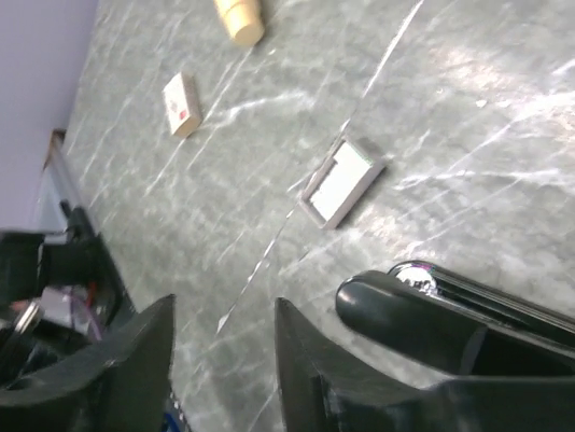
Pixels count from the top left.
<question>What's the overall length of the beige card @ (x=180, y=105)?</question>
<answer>2.3 in</answer>
